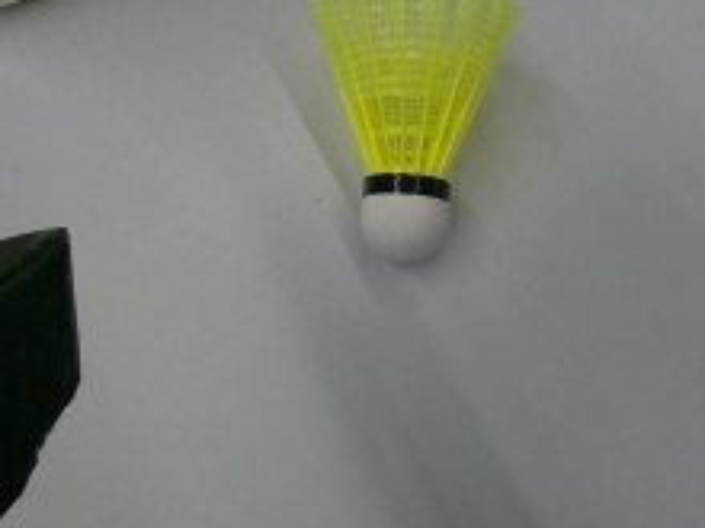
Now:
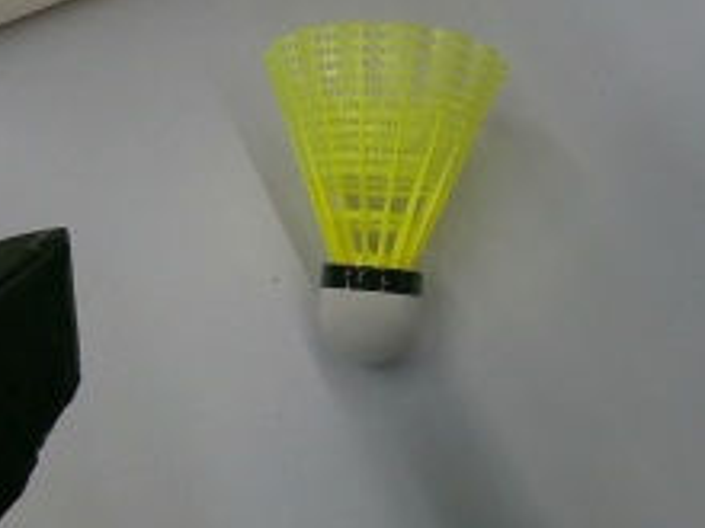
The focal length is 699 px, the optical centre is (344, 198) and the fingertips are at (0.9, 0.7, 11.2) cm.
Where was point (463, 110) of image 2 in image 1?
[485, 42]
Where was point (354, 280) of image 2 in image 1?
[392, 187]
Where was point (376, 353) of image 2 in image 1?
[413, 249]
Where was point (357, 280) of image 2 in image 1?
[395, 186]
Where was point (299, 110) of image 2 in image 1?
[346, 43]
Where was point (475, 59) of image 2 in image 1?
out of view
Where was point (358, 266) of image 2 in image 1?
[396, 173]
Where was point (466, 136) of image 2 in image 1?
[487, 65]
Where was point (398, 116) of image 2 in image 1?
[433, 45]
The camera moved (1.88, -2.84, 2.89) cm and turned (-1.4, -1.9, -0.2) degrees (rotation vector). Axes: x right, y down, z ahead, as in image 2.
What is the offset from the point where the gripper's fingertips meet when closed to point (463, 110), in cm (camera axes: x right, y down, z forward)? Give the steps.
In image 1: (485, 42)
Lens distortion: small
With the camera's turn undone = (485, 42) rotated by (1.4, 1.9, 0.2) degrees = (511, 23)
Disparity in y = 23 - 110 = -87 px
Pixels from centre = 23 - 198 = -175 px
Depth = (focal length · move down - pixels from centre · move ahead) / disparity = (699 · (-2.84) - (-175) · 2.89) / (-87) = (-1985.16 - (-505.75)) / (-87) = -1479.41 / (-87) = 17.0 cm
Right of the camera = (x - centre x) · depth / focal length = (463 - 344) · 17.0 / 699 = 2.9 cm
Down from the camera = (y - centre y) · depth / focal length = (110 - 198) · 17.0 / 699 = -2.1 cm
Offset = (right, down, depth) - fingertips = (2.9, -2.1, 17.0) - (0.9, 0.7, 11.2) = (2.0, -2.8, 5.8) cm
Between the fingers? no
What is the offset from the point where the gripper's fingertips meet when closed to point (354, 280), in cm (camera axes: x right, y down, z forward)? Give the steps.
In image 1: (392, 187)
Lens distortion: small
With the camera's turn undone = (392, 187) rotated by (1.4, 1.9, 0.2) degrees = (415, 170)
Disparity in y = 170 - 280 = -110 px
Pixels from centre = 170 - 198 = -28 px
Depth = (focal length · move down - pixels from centre · move ahead) / disparity = (699 · (-2.84) - (-28) · 2.89) / (-110) = (-1985.16 - (-80.92)) / (-110) = -1904.24 / (-110) = 17.3 cm
Right of the camera = (x - centre x) · depth / focal length = (354 - 344) · 17.3 / 699 = 0.2 cm
Down from the camera = (y - centre y) · depth / focal length = (280 - 198) · 17.3 / 699 = 2.0 cm
Offset = (right, down, depth) - fingertips = (0.2, 2.0, 17.3) - (0.9, 0.7, 11.2) = (-0.7, 1.3, 6.1) cm
Between the fingers? no
